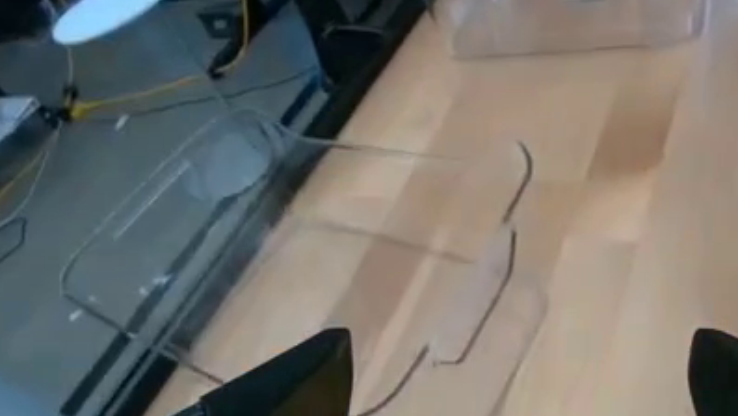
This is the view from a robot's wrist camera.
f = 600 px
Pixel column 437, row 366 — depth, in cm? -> 35.1 centimeters.
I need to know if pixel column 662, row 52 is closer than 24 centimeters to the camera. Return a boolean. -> False
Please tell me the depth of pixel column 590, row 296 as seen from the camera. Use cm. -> 34.3 centimeters.
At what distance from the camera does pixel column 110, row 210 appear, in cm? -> 236.3 centimeters.
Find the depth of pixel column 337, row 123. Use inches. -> 22.7 inches.
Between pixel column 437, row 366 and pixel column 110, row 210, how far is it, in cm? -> 223.9 centimeters.
